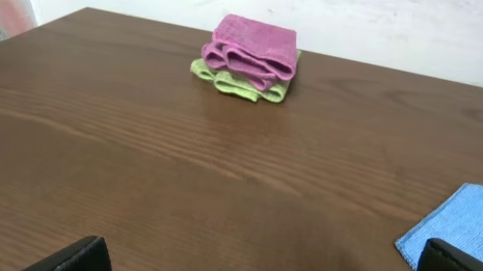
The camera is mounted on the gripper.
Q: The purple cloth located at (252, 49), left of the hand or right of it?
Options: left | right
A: left
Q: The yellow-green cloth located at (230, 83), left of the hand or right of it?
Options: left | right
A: left
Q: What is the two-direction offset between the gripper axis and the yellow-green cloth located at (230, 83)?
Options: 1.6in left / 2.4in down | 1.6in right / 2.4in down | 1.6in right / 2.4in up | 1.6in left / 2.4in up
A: 1.6in left / 2.4in down
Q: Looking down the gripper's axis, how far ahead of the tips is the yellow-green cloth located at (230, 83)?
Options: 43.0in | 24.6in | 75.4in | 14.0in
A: 14.0in
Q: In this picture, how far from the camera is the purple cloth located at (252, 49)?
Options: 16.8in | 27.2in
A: 16.8in
